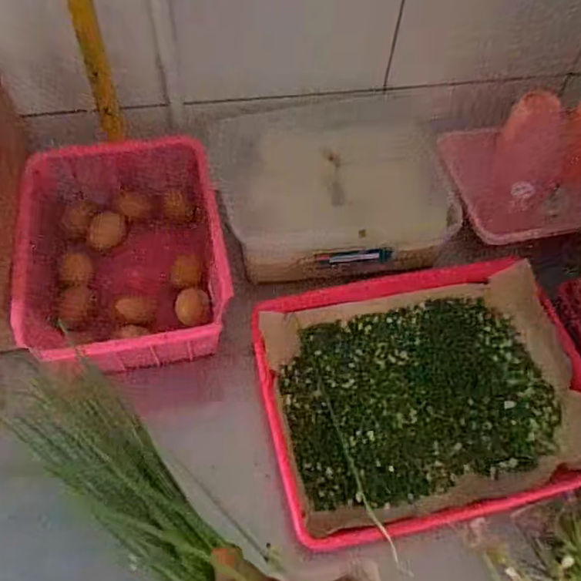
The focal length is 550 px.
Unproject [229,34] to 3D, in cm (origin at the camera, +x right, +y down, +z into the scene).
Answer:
(-8.0, -33.6, 72.2)

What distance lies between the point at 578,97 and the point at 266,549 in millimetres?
672

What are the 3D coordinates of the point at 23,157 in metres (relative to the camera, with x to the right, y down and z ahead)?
(-0.316, -0.157, 0.653)

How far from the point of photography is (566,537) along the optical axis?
22.31 inches

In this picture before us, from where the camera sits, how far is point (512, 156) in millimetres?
766

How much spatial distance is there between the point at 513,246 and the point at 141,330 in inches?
19.46

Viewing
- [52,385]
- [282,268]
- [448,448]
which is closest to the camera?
[52,385]

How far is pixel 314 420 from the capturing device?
2.047 feet

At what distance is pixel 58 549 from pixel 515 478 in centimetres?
48.3

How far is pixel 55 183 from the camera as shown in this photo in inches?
26.87

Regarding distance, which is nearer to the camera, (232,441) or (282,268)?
(232,441)

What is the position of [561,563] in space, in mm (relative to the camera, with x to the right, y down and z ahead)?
(273, 275, 556)

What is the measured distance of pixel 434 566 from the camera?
0.56 meters

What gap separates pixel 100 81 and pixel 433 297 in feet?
1.58

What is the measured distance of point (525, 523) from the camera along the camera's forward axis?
577 millimetres

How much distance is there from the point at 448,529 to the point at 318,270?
12.78 inches

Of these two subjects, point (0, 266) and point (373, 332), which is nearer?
point (0, 266)

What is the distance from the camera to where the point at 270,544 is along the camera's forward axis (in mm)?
565

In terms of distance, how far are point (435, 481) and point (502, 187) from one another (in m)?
0.42

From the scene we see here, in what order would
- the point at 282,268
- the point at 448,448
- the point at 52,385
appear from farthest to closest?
the point at 282,268
the point at 448,448
the point at 52,385

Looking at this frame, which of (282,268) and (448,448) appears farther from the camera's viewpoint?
(282,268)

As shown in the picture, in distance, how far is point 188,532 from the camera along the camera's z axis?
39.8 centimetres

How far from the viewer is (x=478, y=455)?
0.61 m
